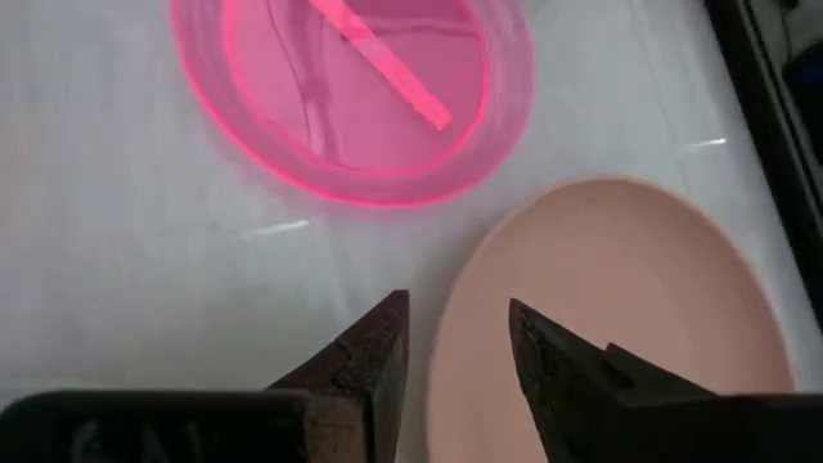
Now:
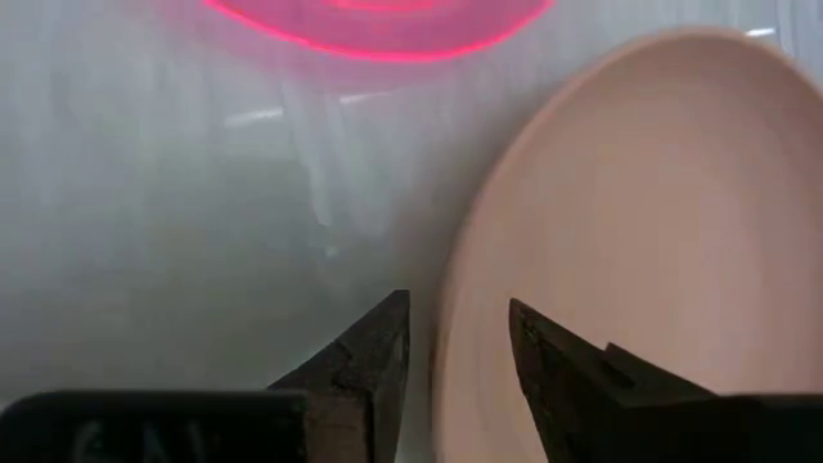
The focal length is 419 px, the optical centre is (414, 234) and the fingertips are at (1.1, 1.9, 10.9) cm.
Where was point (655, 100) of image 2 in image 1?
[579, 219]
